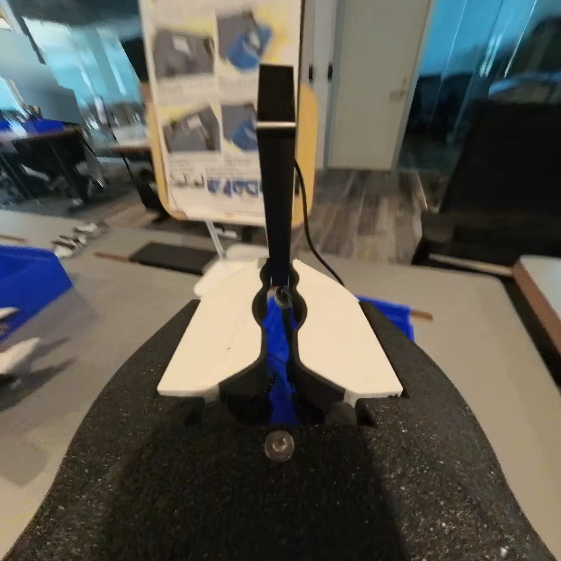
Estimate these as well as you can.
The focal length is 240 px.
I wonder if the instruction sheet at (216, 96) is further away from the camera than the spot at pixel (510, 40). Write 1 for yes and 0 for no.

0

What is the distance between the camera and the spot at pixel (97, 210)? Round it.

around 2.8 metres

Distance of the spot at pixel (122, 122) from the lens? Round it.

around 4.3 metres

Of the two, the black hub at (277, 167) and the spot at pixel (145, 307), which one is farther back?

the spot at pixel (145, 307)

